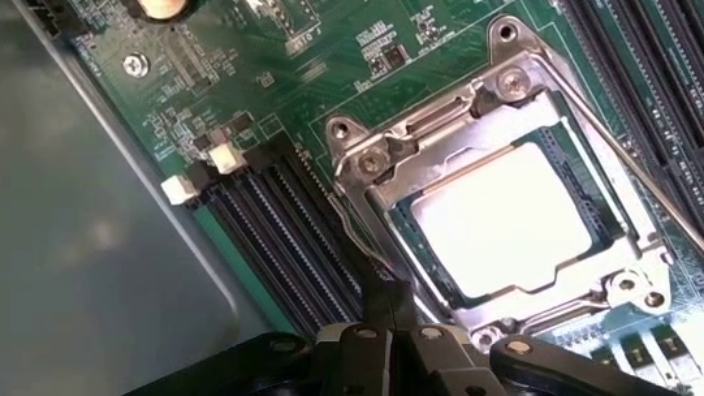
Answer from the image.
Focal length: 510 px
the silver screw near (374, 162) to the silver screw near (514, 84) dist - 4.6 cm.
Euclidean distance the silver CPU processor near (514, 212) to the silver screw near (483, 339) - 4.7 cm.
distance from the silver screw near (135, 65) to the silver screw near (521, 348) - 13.8 cm.
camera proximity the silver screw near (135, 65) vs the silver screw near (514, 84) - The silver screw near (514, 84).
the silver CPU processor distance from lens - 14.8 cm.
